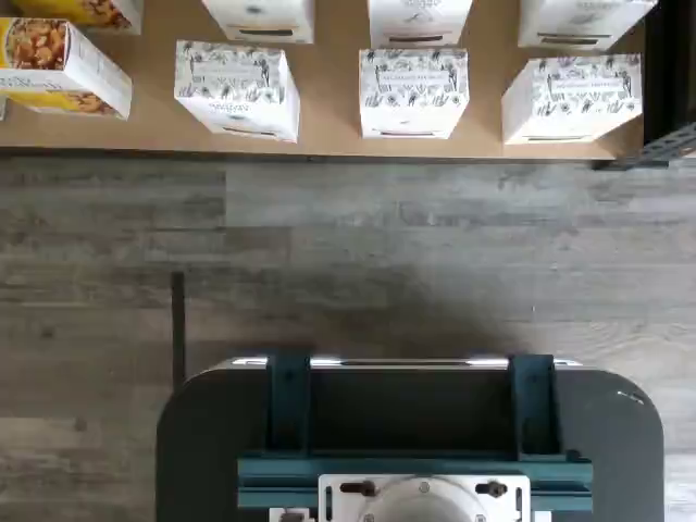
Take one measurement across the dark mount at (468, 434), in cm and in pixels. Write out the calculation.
Actual size ≈ 49.9 cm
Edge pixels: (157, 434), (662, 434)
Apparent size = 662 - 157 = 505 px
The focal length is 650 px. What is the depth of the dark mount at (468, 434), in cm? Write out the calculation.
Depth = focal length * actual size / apparent size = 650 * 49.9 / 505 = 64.2 cm
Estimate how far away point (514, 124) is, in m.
0.821
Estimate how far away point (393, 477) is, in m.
0.578
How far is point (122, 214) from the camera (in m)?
0.992
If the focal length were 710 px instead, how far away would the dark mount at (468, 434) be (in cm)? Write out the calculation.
Depth = focal length * actual size / apparent size = 710 * 49.9 / 505 = 70.2 cm
